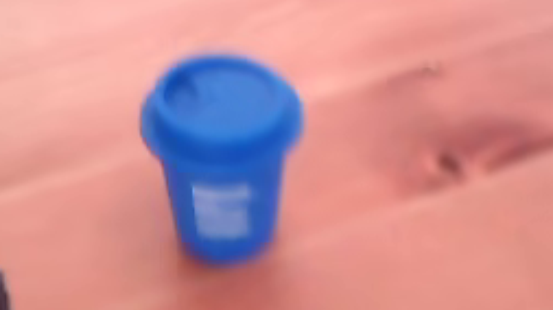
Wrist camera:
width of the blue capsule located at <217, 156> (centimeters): 3.1
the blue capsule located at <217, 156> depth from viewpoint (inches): 8.2
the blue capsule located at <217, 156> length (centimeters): 4.8
